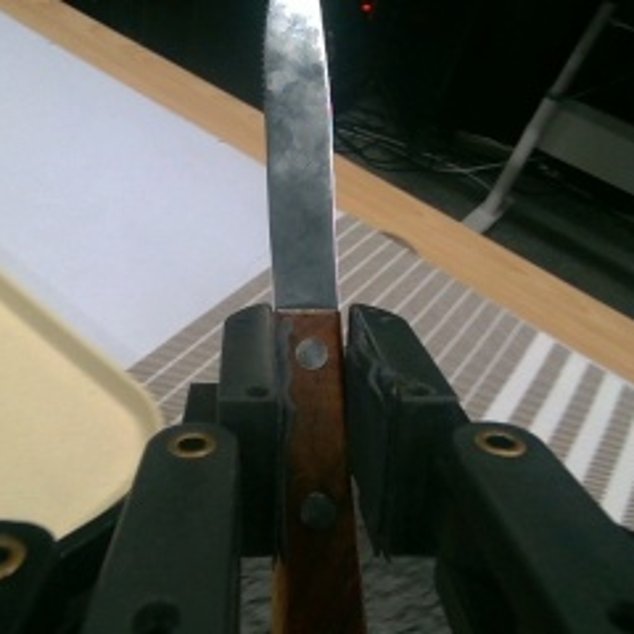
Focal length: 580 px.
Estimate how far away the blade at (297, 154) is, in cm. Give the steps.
Physical span ≈ 1.2 cm
Endpoints: (266, 155), (332, 153)
Span in pixels = √((332 − 266)² + (155 − 153)²) = 66 px
Depth = focal length × physical span ÷ span in pixels = 580 × 1.2 ÷ 66 = 10.5 cm
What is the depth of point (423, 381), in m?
0.077
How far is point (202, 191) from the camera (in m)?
0.398
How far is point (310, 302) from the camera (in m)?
0.097
